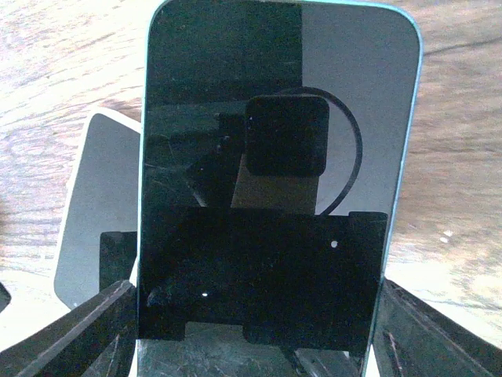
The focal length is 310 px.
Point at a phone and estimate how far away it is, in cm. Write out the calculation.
Pixel: (278, 109)
Edges: (141, 180), (396, 193)
Size in pixels = √((396 - 141)² + (193 - 180)²) = 255 px
True size ≈ 6.9 cm
Depth = focal length × true size / size in pixels = 310 × 6.9 / 255 = 8.4 cm
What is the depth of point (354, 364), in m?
0.090
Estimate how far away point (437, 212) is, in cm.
12.7
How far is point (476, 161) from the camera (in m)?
0.120
